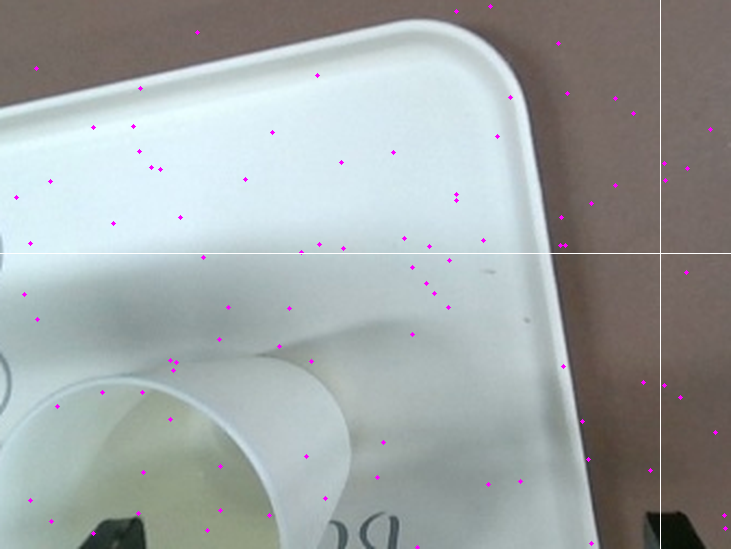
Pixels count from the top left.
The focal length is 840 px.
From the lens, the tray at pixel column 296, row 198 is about 0.269 m away.
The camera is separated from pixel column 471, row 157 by 0.251 m.
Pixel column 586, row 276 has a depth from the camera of 0.249 m.
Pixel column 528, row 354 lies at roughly 0.252 m from the camera.
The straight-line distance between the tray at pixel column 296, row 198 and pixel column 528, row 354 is 0.087 m.
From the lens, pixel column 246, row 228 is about 0.274 m away.
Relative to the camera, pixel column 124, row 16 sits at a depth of 0.282 m.
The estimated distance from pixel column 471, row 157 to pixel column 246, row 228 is 0.076 m.
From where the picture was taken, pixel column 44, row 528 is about 0.230 m away.
